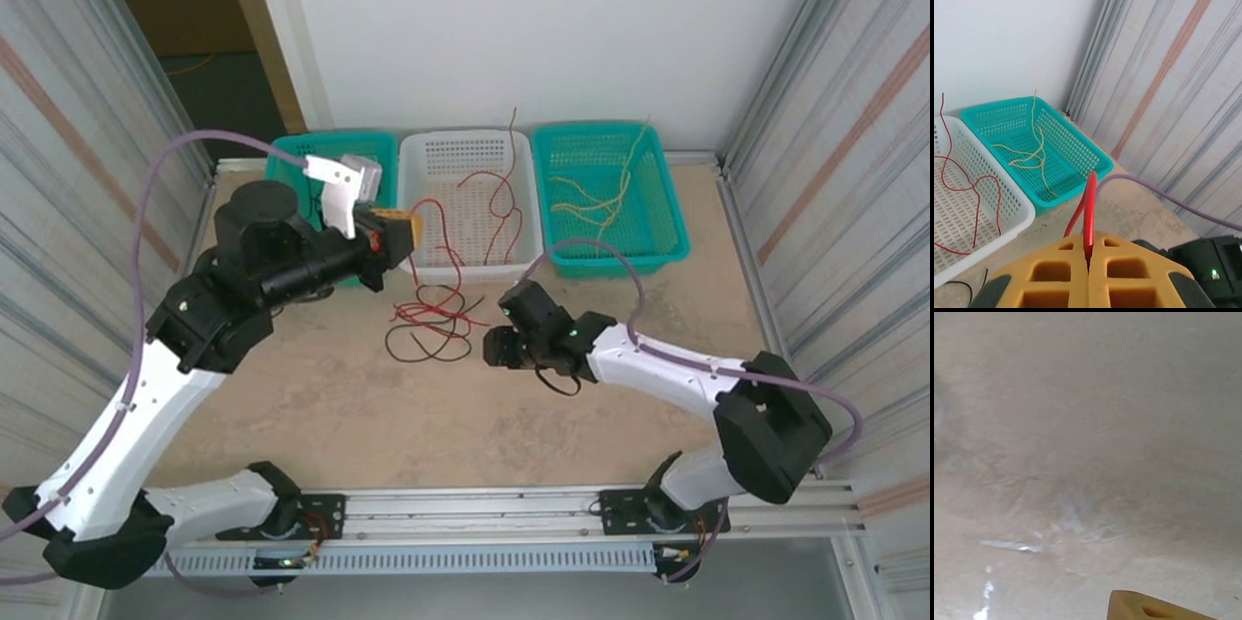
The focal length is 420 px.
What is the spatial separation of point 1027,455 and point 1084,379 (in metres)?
0.036

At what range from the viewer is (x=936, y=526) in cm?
17.1

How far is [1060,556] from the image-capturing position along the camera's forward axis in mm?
162

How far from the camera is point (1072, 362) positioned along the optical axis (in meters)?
0.161

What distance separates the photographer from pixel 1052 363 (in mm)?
162

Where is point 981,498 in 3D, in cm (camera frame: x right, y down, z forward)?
(-4.3, 1.3, 16.8)

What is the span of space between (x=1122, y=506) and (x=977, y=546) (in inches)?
2.38

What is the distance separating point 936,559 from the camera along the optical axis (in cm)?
17.1

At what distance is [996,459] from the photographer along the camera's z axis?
16.6 centimetres

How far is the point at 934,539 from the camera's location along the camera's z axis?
17.1cm

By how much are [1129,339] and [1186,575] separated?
8.6 cm

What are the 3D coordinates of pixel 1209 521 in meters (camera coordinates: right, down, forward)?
(0.040, 0.019, 0.154)

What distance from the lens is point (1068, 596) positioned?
162 mm

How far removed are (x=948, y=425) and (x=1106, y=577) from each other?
0.286ft

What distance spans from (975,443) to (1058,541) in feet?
0.168

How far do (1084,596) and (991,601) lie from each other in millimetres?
38

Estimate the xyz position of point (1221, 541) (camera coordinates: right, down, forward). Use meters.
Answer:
(0.044, 0.025, 0.153)

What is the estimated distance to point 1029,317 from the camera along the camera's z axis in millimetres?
163
